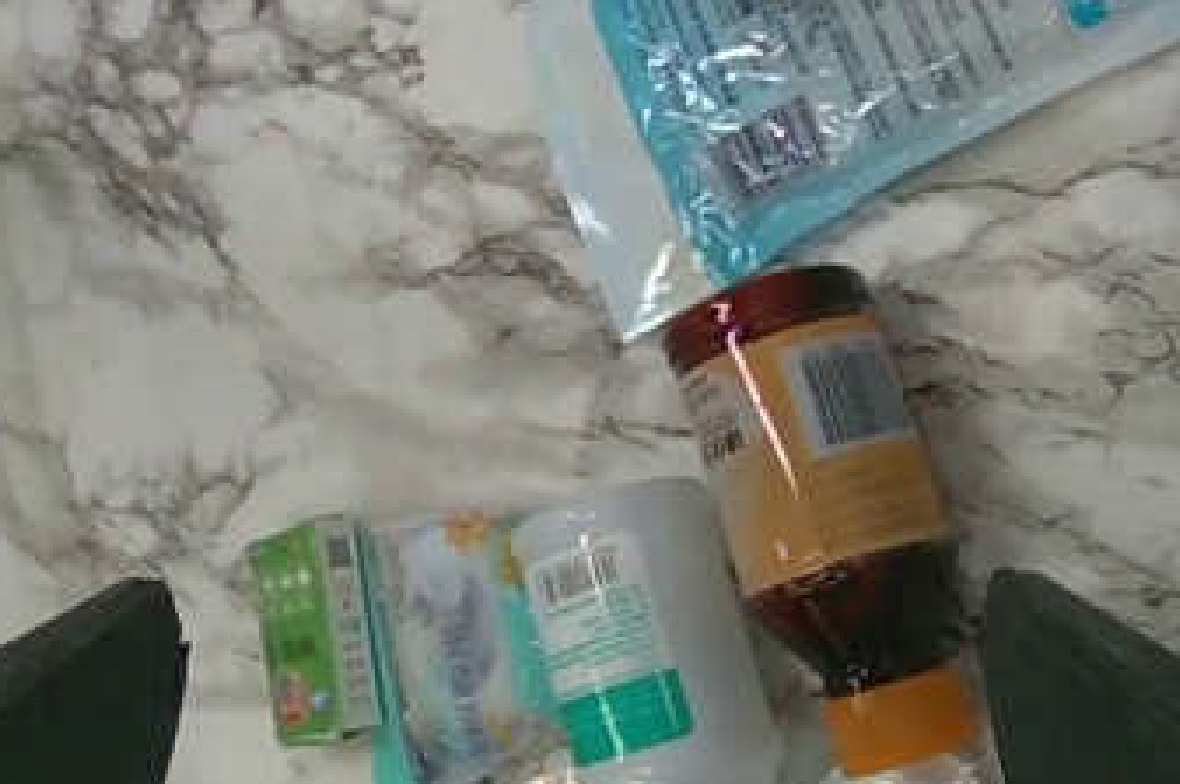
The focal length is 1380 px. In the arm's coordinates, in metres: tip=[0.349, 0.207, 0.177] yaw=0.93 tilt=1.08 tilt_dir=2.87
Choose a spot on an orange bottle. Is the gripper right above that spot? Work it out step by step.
Orange bottle: pixel (838, 530)
Where the gripper would land: (1041, 581)
Error right in the picture ≈ -0.025 m
Error up in the picture ≈ 0.010 m
Picture right, in the arm's axes = (cos(yaw), sin(yaw)) = (cos(0.93), sin(0.93)) = (0.598, 0.802)
Picture up, in the arm's axes = (-sin(yaw), cos(yaw)) = (-0.802, 0.598)
Move = error right × picture right + error up × picture up = -0.025 × (0.598, 0.802) + 0.010 × (-0.802, 0.598) = (-0.023, -0.014) m
New position = tip + move = (0.349, 0.207) + (-0.023, -0.014) = (0.326, 0.193) m
Distance to move = √((-0.023)² + (-0.014)²) = 0.027 m
Lined up (within 0.02 m)? 0.027 ≥ 0.02, so no
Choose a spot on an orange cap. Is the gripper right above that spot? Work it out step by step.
Orange cap: pixel (922, 715)
Where the gripper would land: (1041, 581)
Error right in the picture ≈ -0.014 m
Error up in the picture ≈ -0.025 m
Picture right, in the arm's axes = (cos(yaw), sin(yaw)) = (cos(0.93), sin(0.93)) = (0.598, 0.802)
Picture up, in the arm's axes = (-sin(yaw), cos(yaw)) = (-0.802, 0.598)
Move = error right × picture right + error up × picture up = -0.014 × (0.598, 0.802) + (-0.025) × (-0.802, 0.598) = (0.012, -0.026) m
New position = tip + move = (0.349, 0.207) + (0.012, -0.026) = (0.361, 0.181) m
Distance to move = √(0.012² + (-0.026)²) = 0.029 m
Lined up (within 0.02 m)? 0.029 ≥ 0.02, so no
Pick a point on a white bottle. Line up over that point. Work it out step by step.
White bottle: pixel (660, 687)
Where the gripper would land: (1041, 581)
Error right in the picture ≈ -0.067 m
Error up in the picture ≈ -0.021 m
Picture right, in the arm's axes = (cos(yaw), sin(yaw)) = (cos(0.93), sin(0.93)) = (0.598, 0.802)
Picture up, in the arm's axes = (-sin(yaw), cos(yaw)) = (-0.802, 0.598)
Move = error right × picture right + error up × picture up = -0.067 × (0.598, 0.802) + (-0.021) × (-0.802, 0.598) = (-0.023, -0.066) m
New position = tip + move = (0.349, 0.207) + (-0.023, -0.066) = (0.326, 0.141) m
Distance to move = √((-0.023)² + (-0.066)²) = 0.070 m
Lined up to begin with (within 0.02 m)? 0.070 ≥ 0.02, so no
